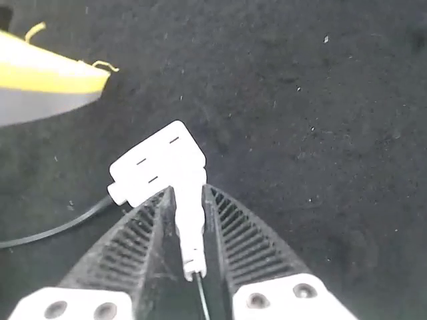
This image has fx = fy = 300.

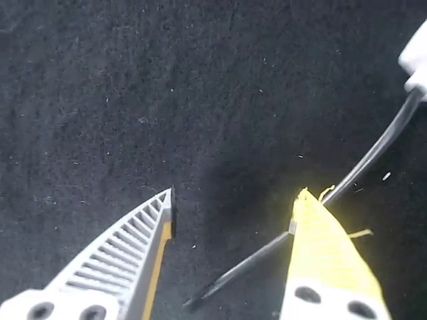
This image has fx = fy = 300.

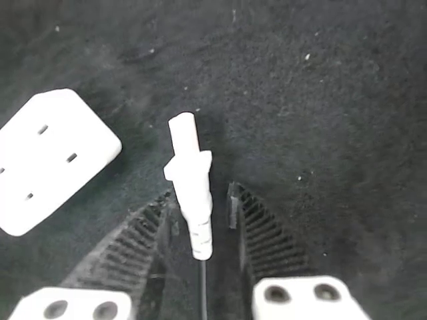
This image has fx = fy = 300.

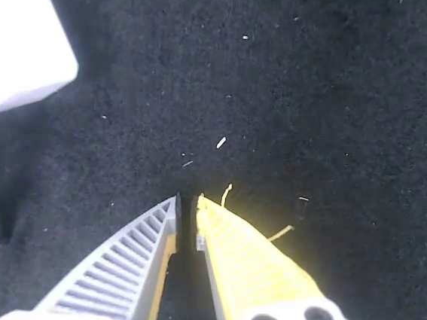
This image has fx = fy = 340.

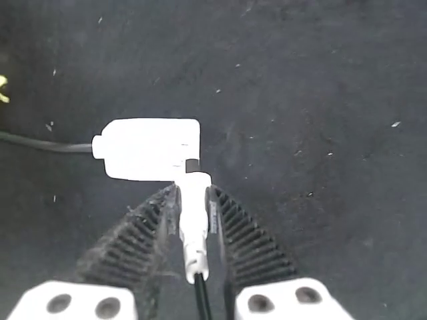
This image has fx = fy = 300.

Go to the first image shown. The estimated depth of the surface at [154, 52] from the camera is 7.7 in.
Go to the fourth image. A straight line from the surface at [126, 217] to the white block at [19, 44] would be 3.0 in long.
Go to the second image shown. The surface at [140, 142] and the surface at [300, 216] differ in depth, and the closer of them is the surface at [300, 216].
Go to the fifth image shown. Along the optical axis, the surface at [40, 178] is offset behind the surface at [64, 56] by 1.0 in.
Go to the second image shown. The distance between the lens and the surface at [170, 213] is 4.5 in.
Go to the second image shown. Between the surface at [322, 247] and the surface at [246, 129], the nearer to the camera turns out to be the surface at [322, 247].
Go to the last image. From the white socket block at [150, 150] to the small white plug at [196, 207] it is 2.0 in.
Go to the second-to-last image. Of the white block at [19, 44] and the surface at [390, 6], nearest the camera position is the white block at [19, 44].
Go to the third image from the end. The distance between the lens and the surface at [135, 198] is 4.9 in.
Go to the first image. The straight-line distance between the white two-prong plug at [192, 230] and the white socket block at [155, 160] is 2.5 in.
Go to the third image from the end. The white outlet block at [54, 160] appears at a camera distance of 3.8 in.
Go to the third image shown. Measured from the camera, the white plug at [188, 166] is 4.3 in away.
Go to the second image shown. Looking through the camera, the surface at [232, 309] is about 5.7 in away.
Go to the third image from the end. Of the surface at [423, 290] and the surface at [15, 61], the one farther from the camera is the surface at [423, 290].
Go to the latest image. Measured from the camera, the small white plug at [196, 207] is 4.8 in away.
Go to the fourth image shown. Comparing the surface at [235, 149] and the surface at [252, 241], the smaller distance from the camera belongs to the surface at [252, 241].
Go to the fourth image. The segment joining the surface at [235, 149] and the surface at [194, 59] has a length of 1.6 in.
